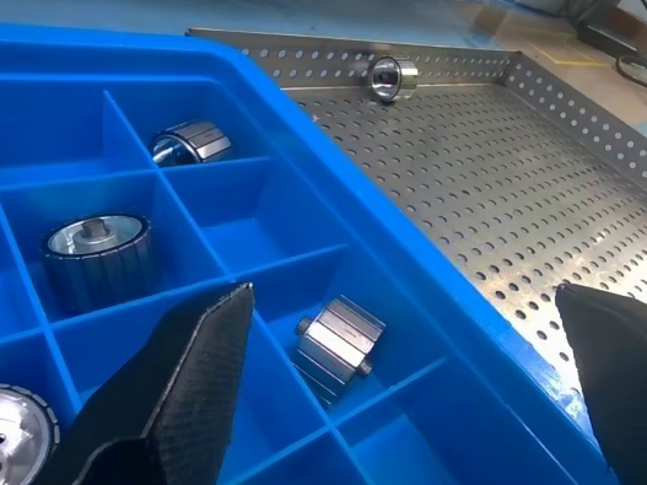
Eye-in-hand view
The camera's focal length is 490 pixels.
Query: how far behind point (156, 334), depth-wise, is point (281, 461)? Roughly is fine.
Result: My estimate is 4 centimeters.
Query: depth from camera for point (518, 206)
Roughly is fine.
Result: Its depth is about 34 centimeters.
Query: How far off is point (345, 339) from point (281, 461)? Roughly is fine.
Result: Around 5 centimeters, point to point.
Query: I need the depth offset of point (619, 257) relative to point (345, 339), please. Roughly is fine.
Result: About 18 centimeters further away.
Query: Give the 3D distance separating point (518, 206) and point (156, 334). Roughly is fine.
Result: They're about 32 centimeters apart.
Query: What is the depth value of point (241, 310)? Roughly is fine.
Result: I'd estimate 10 centimeters.
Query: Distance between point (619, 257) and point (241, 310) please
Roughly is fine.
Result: Just about 34 centimeters.
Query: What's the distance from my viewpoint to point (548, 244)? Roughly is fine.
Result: Estimated at 32 centimeters.
